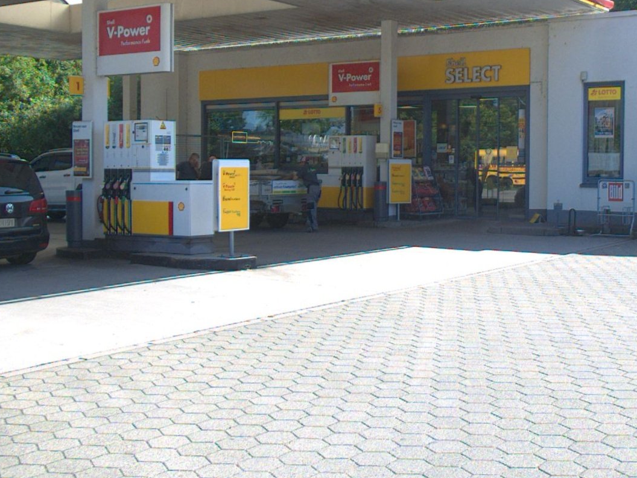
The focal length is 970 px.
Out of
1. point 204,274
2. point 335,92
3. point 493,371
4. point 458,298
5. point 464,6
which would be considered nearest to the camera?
point 493,371

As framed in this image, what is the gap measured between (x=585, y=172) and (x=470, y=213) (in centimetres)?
550

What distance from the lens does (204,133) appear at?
28.5m

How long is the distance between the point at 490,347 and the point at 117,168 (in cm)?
873

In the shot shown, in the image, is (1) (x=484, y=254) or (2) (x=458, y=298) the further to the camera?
(1) (x=484, y=254)

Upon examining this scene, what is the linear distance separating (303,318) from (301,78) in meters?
16.8

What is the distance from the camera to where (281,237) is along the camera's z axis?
778 inches

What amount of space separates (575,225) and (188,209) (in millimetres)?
9451

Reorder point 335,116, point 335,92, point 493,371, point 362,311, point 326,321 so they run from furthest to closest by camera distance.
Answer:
point 335,116 → point 335,92 → point 362,311 → point 326,321 → point 493,371

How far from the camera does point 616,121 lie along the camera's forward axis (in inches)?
817

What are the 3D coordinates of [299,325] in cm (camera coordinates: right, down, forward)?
(-18, 81, 964)

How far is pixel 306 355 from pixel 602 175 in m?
14.4

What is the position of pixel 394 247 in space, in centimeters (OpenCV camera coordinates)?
(138, 14, 1752)

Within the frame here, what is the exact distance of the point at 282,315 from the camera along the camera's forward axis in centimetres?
1012

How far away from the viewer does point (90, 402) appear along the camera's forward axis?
22.4 feet

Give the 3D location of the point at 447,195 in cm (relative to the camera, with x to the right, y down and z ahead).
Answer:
(321, -103, 2412)

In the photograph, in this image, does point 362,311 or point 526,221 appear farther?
point 526,221

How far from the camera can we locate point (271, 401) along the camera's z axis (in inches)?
258

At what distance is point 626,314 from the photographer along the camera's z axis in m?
9.85

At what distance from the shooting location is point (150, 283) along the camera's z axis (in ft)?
41.8

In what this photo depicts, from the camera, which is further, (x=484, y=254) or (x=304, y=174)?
(x=304, y=174)

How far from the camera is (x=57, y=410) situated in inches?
263

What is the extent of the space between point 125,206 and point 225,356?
25.4 ft
